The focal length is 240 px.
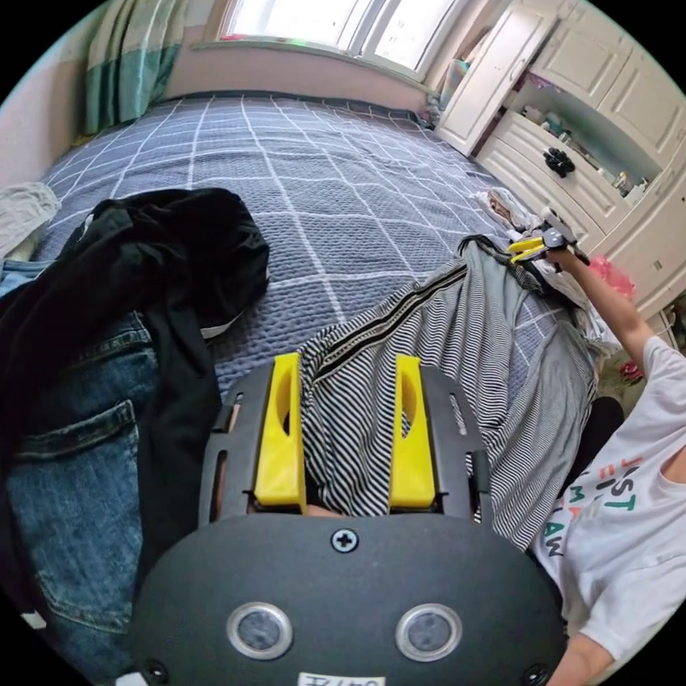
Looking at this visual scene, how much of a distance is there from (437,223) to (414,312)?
1.125 ft

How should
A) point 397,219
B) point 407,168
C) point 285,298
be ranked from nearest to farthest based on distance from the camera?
point 285,298
point 397,219
point 407,168

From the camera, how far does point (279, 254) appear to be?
28.2cm

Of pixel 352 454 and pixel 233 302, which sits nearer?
pixel 352 454

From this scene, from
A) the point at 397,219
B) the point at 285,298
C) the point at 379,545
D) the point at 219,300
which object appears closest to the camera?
the point at 379,545

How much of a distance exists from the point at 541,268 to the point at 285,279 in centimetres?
67.0

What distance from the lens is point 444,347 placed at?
0.278 m

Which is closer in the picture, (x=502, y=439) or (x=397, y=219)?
(x=502, y=439)

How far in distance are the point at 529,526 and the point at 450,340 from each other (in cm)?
27.5

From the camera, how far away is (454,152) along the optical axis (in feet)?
3.507

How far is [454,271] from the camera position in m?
0.381

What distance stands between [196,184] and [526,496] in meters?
0.683

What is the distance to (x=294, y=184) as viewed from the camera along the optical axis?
38.4 cm

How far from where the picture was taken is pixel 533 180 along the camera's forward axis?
2.674 ft

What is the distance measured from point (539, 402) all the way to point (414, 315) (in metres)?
0.269

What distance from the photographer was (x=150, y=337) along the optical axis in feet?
0.488

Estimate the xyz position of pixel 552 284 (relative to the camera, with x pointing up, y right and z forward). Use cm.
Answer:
(16.8, 57.0, 49.3)

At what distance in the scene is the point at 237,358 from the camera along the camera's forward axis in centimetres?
20.6

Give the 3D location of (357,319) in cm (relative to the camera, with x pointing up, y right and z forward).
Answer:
(2.5, 1.6, 25.7)

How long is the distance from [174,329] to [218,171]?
383mm

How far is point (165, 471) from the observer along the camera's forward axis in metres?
0.092

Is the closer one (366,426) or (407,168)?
(366,426)

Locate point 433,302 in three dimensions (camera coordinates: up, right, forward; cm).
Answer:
(5.7, 12.6, 31.7)
